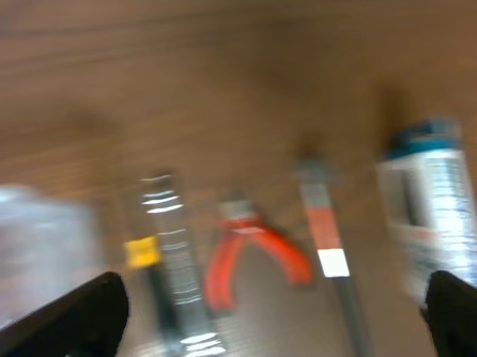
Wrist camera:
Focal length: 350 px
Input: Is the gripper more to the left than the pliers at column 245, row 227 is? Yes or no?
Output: no
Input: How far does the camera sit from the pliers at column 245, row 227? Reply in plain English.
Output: Depth: 29.9cm.
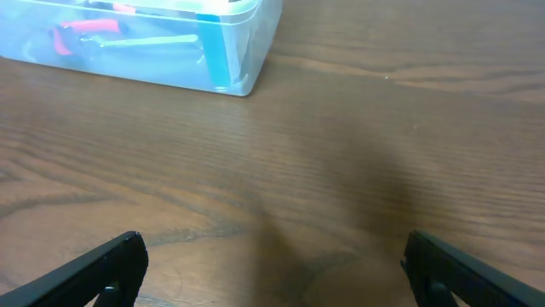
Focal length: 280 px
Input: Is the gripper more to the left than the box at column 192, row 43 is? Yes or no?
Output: no
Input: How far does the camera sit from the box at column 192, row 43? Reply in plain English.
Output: Depth: 23.0cm.
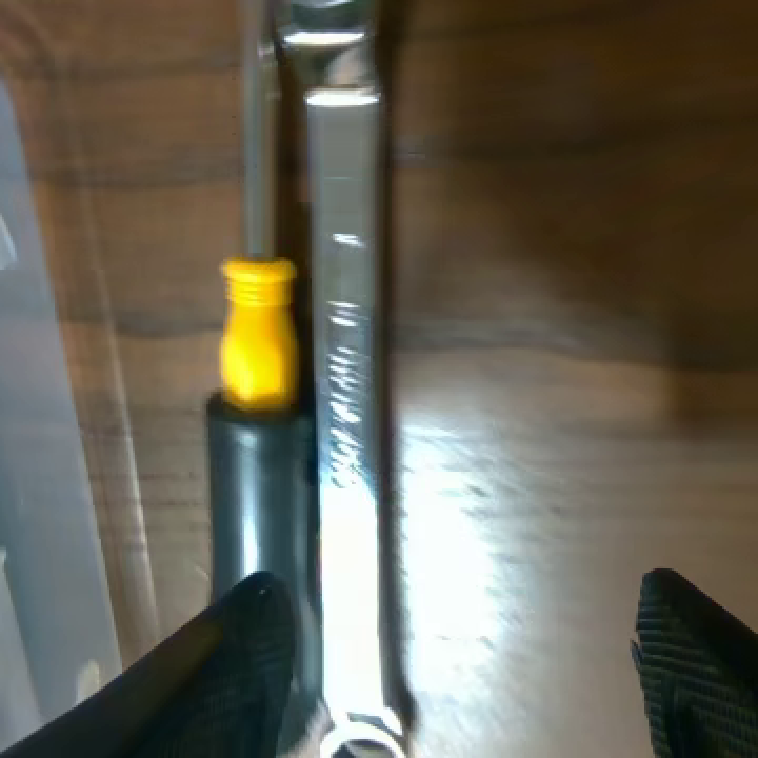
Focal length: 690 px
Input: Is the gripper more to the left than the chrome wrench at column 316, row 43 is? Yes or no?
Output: no
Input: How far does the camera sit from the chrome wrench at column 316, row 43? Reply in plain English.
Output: Depth: 10.1cm.
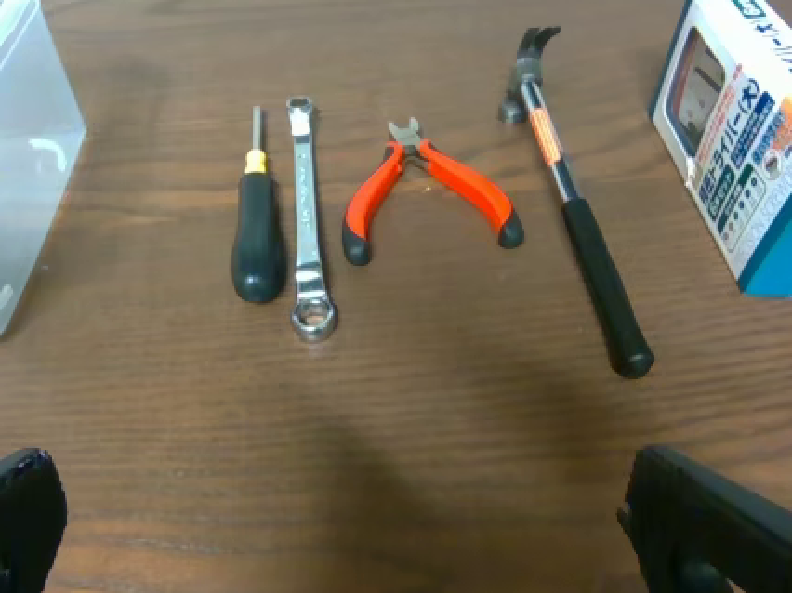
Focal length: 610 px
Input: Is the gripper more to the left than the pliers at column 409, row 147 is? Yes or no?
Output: yes
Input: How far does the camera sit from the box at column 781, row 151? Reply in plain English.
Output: Depth: 22.1cm.
